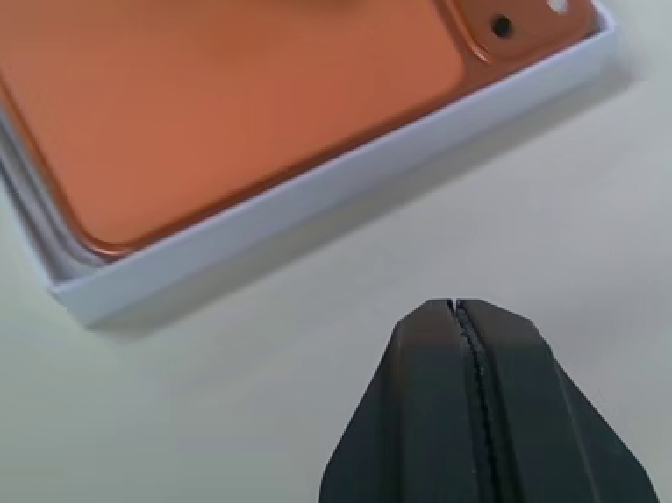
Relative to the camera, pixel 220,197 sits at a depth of 17.9cm.
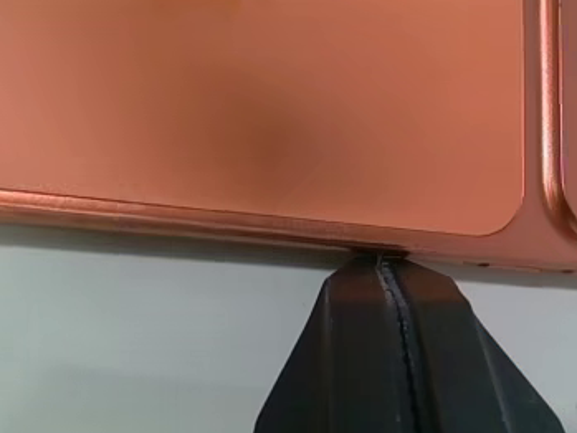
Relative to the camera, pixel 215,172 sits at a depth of 8.5cm.
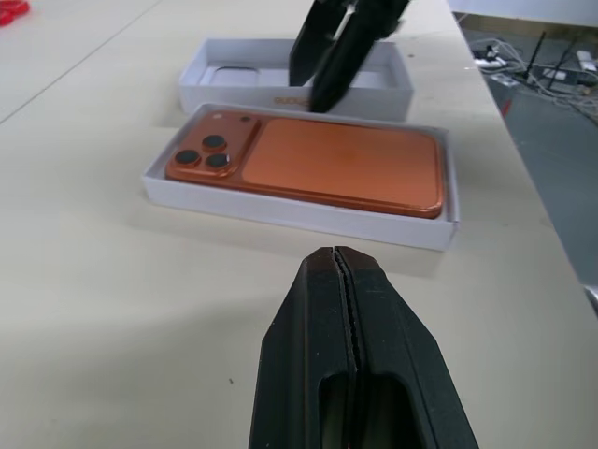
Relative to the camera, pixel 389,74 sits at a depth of 34.0cm.
